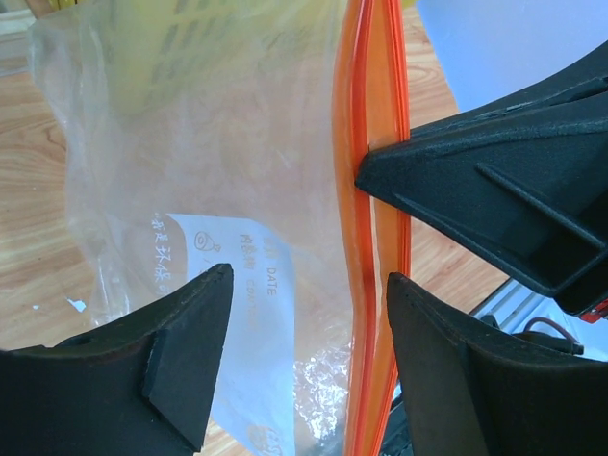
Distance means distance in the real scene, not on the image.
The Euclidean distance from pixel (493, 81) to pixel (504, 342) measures 27 inches.
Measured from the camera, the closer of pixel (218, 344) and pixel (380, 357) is pixel (218, 344).
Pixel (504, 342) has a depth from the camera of 3 inches.
